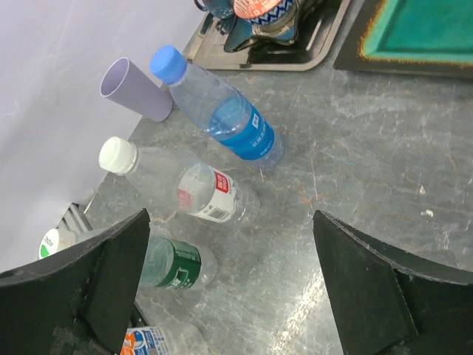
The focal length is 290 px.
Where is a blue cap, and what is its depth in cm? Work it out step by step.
Position in the image: (168, 64)
Edge pixels: (157, 76), (180, 53)
Size in the image = √((180 - 157)² + (76 - 53)²) = 33 px
Real size ≈ 3.1 cm
Depth = focal length × real size / size in the image = 290 × 3.1 / 33 = 27.2 cm
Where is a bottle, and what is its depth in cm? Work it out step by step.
Position in the image: (212, 103)
Edge pixels: (201, 130), (232, 86)
Size in the image = √((232 - 201)² + (130 - 86)²) = 54 px
Real size ≈ 5.8 cm
Depth = focal length × real size / size in the image = 290 × 5.8 / 54 = 31.1 cm
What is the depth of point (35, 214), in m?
0.691
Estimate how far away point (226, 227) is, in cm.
43.9
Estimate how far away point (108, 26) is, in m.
0.629
